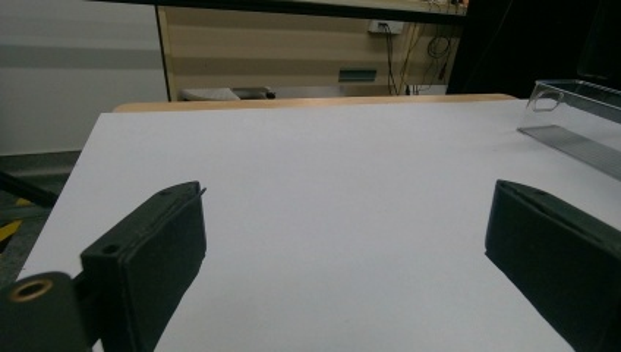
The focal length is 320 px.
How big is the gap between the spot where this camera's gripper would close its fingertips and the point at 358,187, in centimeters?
19.1

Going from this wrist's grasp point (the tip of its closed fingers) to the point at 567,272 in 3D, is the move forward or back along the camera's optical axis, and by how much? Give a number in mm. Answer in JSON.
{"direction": "back", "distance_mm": 42}

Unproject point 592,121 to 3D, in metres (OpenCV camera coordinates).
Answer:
(0.343, -0.066, 0.382)

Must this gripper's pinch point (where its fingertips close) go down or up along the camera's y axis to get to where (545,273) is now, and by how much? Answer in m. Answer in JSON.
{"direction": "down", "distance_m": 0.017}

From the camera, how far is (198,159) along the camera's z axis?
316 millimetres

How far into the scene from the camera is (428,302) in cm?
19.5

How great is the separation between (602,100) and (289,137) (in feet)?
1.445

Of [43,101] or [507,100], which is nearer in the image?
[507,100]

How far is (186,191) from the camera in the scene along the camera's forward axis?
0.280 feet

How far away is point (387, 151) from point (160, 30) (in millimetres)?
1217

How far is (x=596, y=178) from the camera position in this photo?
1.195ft

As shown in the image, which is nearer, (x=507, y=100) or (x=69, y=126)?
(x=507, y=100)

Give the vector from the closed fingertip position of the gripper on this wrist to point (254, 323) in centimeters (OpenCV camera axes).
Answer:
(-4.1, 7.4, 6.1)

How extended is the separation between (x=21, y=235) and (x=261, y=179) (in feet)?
3.995

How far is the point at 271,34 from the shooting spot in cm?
139.4

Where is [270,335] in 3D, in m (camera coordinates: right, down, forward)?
(-0.021, 0.085, 0.168)

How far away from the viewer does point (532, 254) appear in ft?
0.262

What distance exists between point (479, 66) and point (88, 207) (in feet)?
5.330

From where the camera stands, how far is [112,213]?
0.237 metres

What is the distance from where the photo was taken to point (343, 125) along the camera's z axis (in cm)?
42.6

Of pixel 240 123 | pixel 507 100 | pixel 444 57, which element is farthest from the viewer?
pixel 444 57

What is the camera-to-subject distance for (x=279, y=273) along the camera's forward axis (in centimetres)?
20.4

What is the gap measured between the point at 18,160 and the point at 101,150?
1.389 meters

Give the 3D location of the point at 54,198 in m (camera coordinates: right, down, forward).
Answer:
(-0.953, 0.087, 1.176)

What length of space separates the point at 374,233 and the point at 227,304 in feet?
0.392

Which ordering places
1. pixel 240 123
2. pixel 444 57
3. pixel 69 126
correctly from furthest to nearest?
pixel 444 57 → pixel 69 126 → pixel 240 123

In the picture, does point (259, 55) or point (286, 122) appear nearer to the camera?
point (286, 122)
